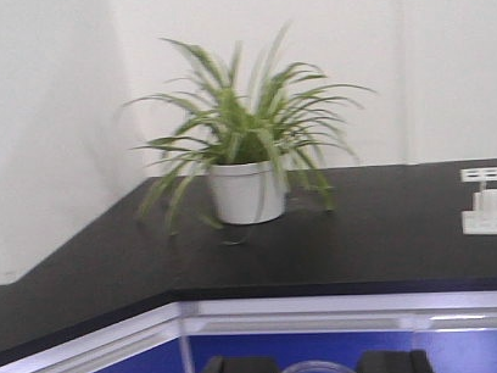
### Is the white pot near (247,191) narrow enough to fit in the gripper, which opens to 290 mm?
yes

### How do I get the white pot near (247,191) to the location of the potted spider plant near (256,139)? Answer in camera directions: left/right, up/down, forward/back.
right 19 mm, then up 98 mm, then back 27 mm

